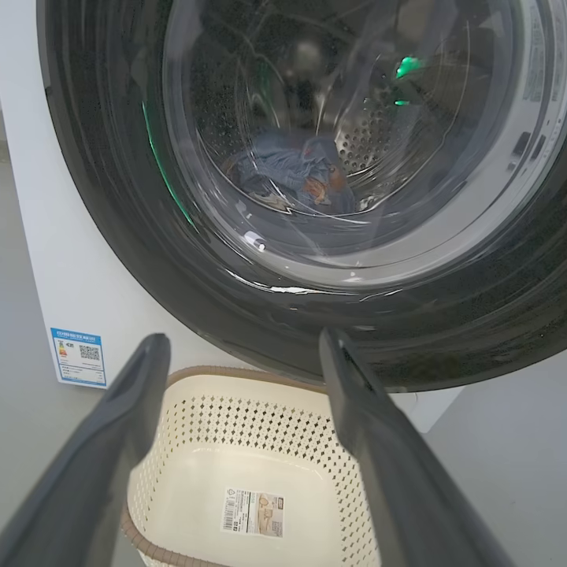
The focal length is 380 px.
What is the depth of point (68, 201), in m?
0.359
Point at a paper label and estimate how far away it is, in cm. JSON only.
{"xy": [252, 509], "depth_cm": 45.8}
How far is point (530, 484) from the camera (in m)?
0.541
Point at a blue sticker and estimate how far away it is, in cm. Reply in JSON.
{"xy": [77, 345], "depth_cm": 48.3}
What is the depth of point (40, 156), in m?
0.331
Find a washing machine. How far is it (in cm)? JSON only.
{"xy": [424, 174], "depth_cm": 37.8}
